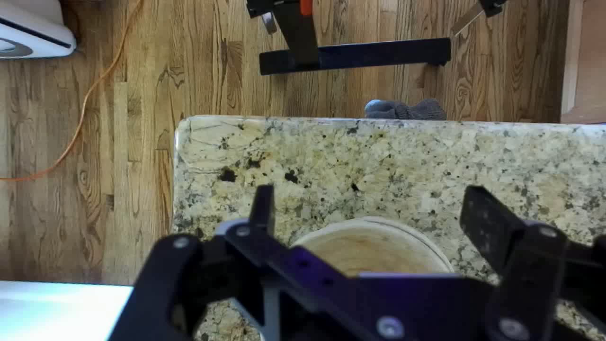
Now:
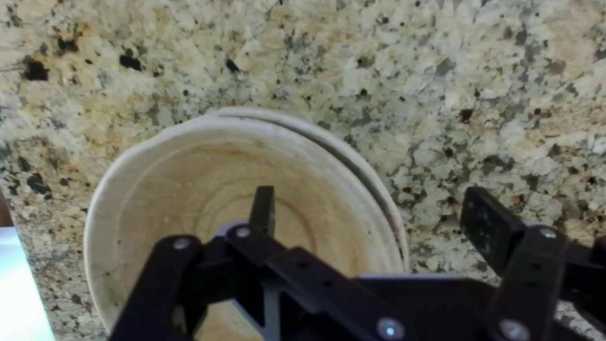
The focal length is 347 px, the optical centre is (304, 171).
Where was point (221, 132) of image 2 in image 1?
[366, 230]
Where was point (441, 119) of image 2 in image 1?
hidden
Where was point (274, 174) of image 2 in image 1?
[376, 257]
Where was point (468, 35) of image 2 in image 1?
[495, 187]
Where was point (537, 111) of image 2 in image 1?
hidden
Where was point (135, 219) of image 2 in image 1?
hidden
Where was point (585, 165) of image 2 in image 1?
hidden
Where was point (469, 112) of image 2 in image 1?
hidden
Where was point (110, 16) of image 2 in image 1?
[285, 151]
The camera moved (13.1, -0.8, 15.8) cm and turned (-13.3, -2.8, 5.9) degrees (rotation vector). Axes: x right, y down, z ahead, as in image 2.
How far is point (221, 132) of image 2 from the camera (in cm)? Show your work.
Same point in image 1: (366, 230)
Lens distortion: small
Corrected for the turn = (366, 230) rotated by (13.3, 2.8, -5.9) degrees = (385, 142)
Parallax in x = 385 - 221 = 164 px
Pixels from centre = 385 - 304 = 81 px
Depth = (focal length · move right - pixels from centre · move ahead) / parallax = (347 · 13.1 - 81 · 15.8) / 164 = (4545.7 - 1279.8) / 164 = 3265.9 / 164 = 19.9 cm
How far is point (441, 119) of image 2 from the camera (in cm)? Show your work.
Same point in image 1: hidden, so can't triangulate
Depth by eye ≈ 24.8 cm
